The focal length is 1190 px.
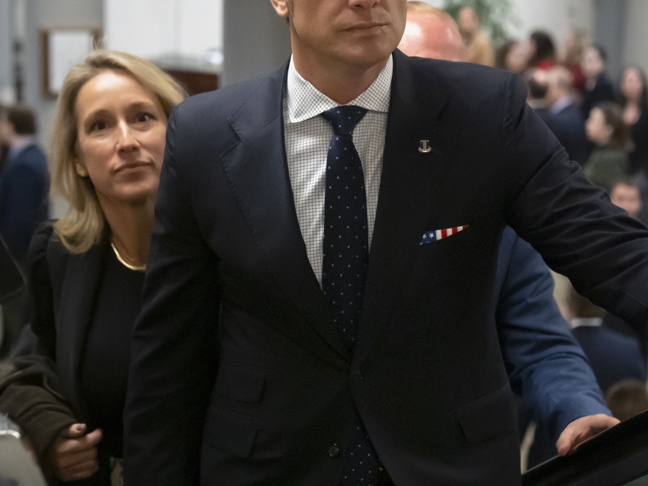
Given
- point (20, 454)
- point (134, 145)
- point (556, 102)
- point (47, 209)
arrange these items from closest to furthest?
point (20, 454) < point (134, 145) < point (47, 209) < point (556, 102)

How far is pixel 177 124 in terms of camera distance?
2.06 metres

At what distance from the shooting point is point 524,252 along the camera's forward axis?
260 centimetres

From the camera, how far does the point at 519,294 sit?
2.60 meters

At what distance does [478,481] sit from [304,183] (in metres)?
0.59

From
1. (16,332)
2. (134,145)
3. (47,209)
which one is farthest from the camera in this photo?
(16,332)

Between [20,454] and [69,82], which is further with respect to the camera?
[69,82]

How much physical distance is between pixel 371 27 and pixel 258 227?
0.37m

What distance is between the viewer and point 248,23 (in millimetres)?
4566

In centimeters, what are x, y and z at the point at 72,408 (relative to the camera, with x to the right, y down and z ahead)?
(-55, 36, 260)

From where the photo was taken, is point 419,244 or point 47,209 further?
point 47,209

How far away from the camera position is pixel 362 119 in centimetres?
202

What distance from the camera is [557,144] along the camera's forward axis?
6.58 feet

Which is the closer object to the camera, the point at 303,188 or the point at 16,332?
the point at 303,188

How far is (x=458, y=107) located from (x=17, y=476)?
0.94 meters

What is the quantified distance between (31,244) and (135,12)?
52.7 feet

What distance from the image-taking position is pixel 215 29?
19031 millimetres

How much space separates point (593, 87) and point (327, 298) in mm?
12716

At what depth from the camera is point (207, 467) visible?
2123 millimetres

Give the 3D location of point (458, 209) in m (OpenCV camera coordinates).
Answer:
(0.22, -0.05, 1.97)

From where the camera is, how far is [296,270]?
1.95m

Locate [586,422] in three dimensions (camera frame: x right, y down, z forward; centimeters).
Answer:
(50, 34, 231)

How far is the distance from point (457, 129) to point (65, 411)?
43.3 inches
